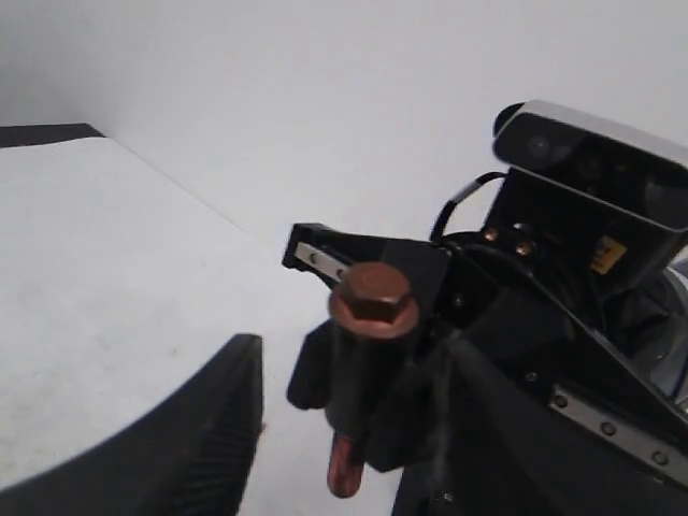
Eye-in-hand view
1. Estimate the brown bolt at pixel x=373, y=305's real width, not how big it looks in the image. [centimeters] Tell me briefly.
2.0 centimeters
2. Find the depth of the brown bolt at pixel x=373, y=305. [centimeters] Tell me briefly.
About 11.7 centimeters from the camera.
